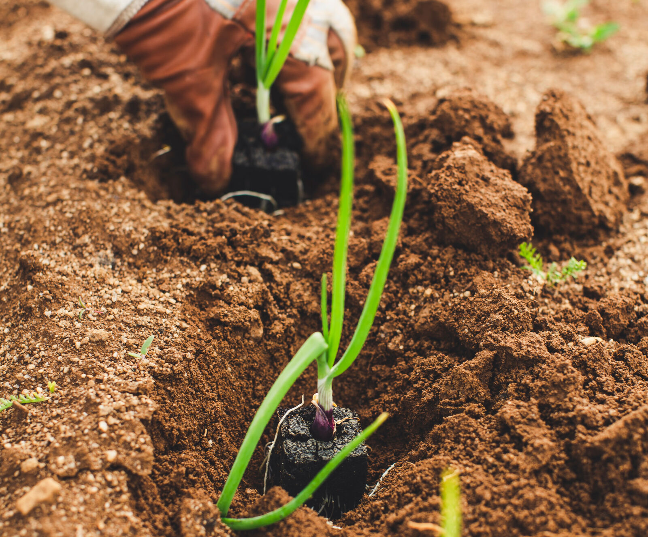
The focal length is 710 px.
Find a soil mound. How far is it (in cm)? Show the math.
Location: (572, 171)
Edges: (551, 89), (589, 233)
Apparent span = sqrt((589 - 551)**2 + (233 - 89)**2) = 149 px
Real span ~ 7.2 cm
Distance from the camera = focal length * real span / apparent span = 710 * 7.2 / 149 = 34.3 cm
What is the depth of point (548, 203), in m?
0.344
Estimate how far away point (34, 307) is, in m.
0.304
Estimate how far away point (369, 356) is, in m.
0.323
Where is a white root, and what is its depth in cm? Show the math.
Location: (275, 440)
Edges: (263, 492), (302, 394)
Apparent span = sqrt((302 - 263)**2 + (492 - 394)**2) = 105 px
Real span ~ 4.5 cm
Distance from the camera = focal length * real span / apparent span = 710 * 4.5 / 105 = 30.4 cm
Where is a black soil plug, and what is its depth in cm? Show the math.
Location: (314, 458)
Edges: (282, 408), (353, 507)
Apparent span = sqrt((353 - 282)**2 + (507 - 408)**2) = 122 px
Real span ~ 4.8 cm
Distance from the camera = focal length * real span / apparent span = 710 * 4.8 / 122 = 27.9 cm
